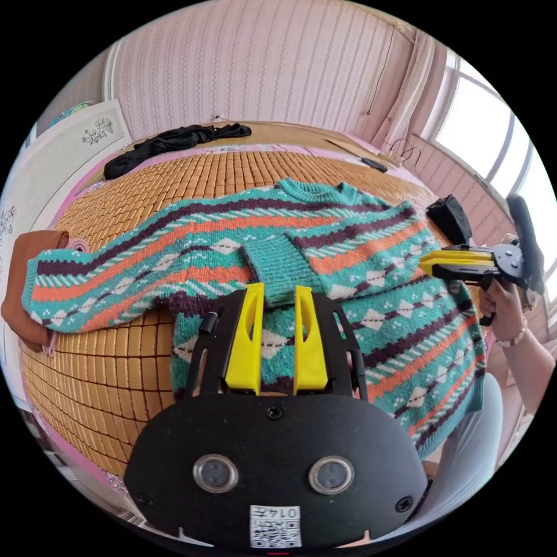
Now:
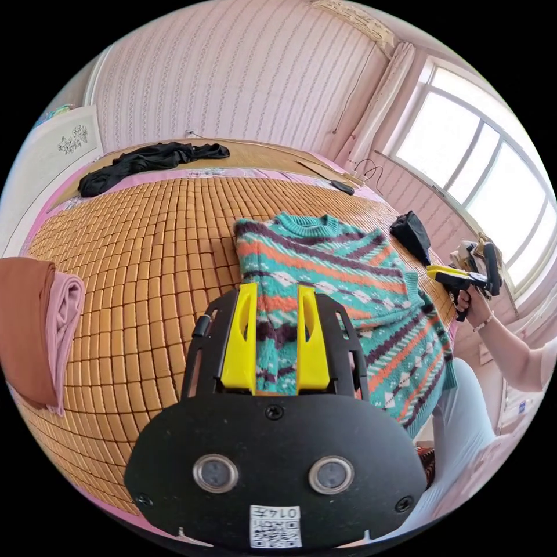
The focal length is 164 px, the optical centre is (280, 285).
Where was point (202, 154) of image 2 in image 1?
[222, 134]
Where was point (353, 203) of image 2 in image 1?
[385, 180]
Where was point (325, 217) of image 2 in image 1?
[341, 185]
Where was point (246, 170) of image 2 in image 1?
[264, 146]
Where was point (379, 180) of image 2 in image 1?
[418, 163]
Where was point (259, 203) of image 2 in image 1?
[267, 172]
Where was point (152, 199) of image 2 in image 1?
[163, 175]
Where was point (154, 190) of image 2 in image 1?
[167, 167]
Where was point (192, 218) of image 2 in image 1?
[192, 187]
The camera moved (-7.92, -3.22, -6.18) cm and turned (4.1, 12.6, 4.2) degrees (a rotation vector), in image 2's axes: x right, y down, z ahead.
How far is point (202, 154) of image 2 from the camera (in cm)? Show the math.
In image 1: (222, 134)
Lens distortion: too large to triangulate
Estimated depth: about 60.8 cm
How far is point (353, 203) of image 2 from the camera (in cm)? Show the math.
In image 1: (385, 180)
Lens distortion: too large to triangulate
Estimated depth: about 71.8 cm
